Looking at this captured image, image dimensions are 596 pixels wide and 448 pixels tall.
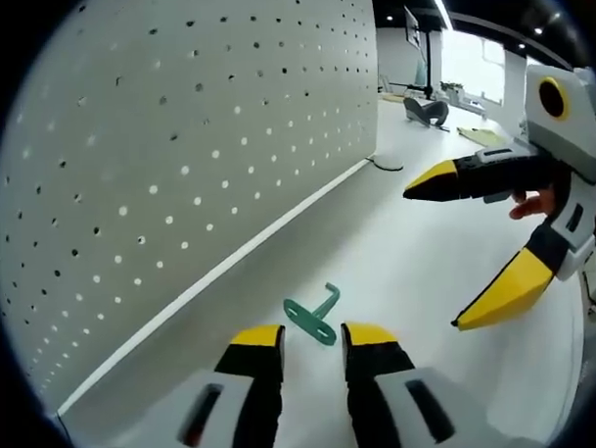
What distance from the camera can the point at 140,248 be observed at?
4.56 inches

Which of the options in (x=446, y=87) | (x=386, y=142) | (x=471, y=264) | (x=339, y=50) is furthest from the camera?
(x=446, y=87)

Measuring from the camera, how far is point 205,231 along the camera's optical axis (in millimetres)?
156

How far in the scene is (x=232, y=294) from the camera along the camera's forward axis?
0.537 feet

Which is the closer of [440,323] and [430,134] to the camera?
[440,323]

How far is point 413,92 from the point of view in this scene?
1385 mm

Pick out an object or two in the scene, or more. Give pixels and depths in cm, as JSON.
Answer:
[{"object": "green hook", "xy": [313, 318], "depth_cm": 11.8}, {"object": "pegboard", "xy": [185, 154], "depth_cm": 12.0}, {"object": "white table", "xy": [401, 281], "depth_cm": 15.1}]

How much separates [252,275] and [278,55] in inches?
7.59

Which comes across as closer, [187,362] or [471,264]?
[187,362]

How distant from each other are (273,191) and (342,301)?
0.117m

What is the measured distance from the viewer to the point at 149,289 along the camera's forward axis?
129 mm

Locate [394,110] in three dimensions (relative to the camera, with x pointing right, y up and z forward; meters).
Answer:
(0.399, 0.481, 0.704)

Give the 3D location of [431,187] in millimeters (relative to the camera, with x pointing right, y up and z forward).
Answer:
(98, 28, 129)

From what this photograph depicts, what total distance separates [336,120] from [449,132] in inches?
20.45

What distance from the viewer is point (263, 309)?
151mm

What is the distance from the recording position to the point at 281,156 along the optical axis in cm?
18.5

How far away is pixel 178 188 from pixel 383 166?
0.289 metres

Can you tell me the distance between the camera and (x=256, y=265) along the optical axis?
0.186 meters
